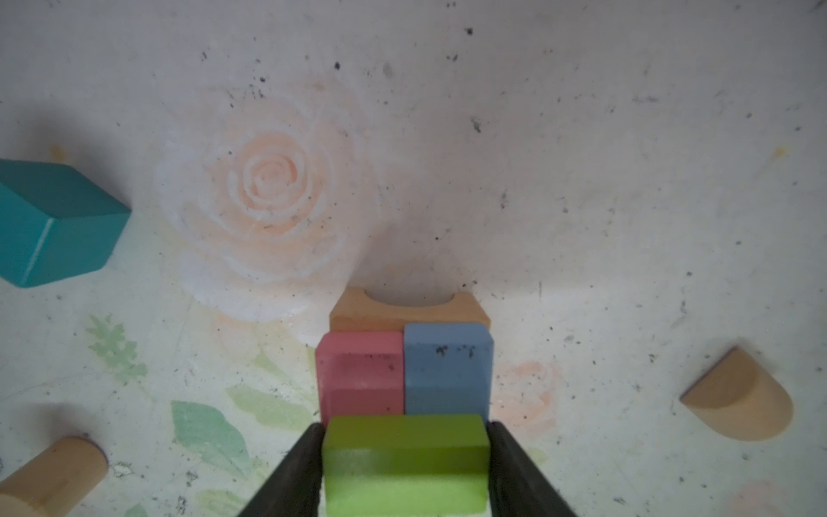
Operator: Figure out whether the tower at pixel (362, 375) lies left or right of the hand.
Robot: The tower at pixel (362, 375)? left.
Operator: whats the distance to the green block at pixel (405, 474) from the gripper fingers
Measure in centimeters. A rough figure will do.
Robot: The gap is 1 centimeter.
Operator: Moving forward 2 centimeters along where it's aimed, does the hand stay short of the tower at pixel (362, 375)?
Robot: No
